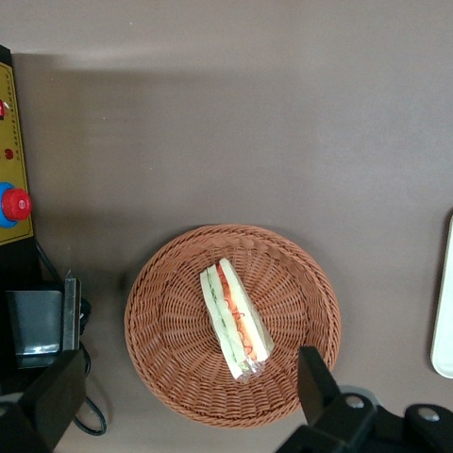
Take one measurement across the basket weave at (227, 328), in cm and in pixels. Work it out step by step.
Physical span ≈ 28.8 cm
Opposite edges: (165, 402), (297, 247)
Apparent span = √((297 - 165)² + (402 - 247)²) = 204 px
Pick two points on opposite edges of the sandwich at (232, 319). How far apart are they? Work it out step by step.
Physical span ≈ 5.6 cm
Opposite edges: (213, 328), (255, 310)
Apparent span = √((255 - 213)² + (328 - 310)²) = 46 px
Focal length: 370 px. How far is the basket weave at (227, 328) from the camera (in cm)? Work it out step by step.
Depth = focal length · physical span / apparent span = 370 · 28.8 / 204 = 52.2 cm
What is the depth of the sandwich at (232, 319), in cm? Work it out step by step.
Depth = focal length · physical span / apparent span = 370 · 5.6 / 46 = 45.0 cm
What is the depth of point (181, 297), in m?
0.53
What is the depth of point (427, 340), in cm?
54.0
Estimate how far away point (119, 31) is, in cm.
48.8
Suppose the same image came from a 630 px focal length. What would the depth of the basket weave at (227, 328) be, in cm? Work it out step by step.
Depth = focal length · physical span / apparent span = 630 · 28.8 / 204 = 88.9 cm
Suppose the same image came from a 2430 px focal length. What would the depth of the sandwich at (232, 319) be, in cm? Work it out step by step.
Depth = focal length · physical span / apparent span = 2430 · 5.6 / 46 = 295.8 cm
